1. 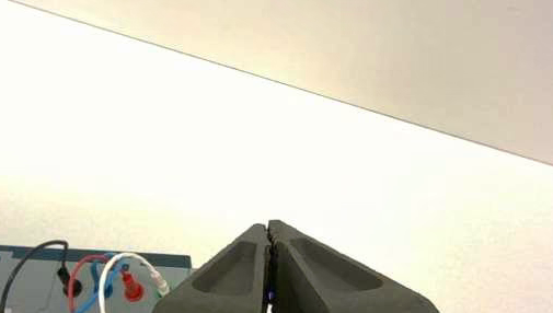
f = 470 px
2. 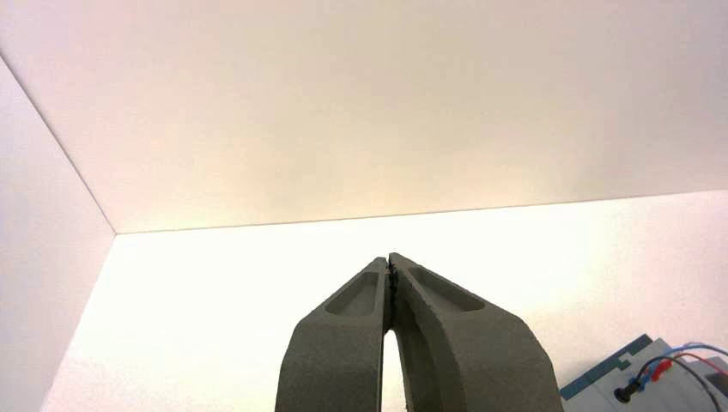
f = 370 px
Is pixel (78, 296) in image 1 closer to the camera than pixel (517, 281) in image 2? yes
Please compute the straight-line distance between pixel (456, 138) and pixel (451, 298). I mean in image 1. ~19.2cm
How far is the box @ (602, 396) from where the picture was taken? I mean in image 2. ~37.6cm
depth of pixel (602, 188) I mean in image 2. ~65.7cm
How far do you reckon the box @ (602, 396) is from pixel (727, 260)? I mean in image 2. ~40.5cm
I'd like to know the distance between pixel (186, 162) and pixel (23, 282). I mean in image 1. ~20.2cm
